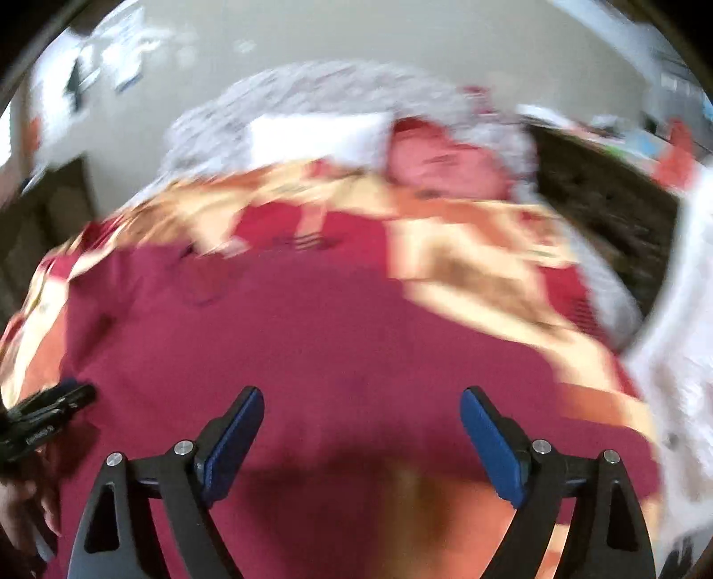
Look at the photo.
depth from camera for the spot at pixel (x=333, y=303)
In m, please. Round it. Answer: about 0.22 m
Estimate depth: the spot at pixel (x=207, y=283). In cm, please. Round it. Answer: about 23 cm
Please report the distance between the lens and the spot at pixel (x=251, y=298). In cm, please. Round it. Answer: about 22 cm
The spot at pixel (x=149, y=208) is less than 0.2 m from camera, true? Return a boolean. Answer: false
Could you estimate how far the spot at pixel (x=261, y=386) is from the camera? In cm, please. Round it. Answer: about 19 cm
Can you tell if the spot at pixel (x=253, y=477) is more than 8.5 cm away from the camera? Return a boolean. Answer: true
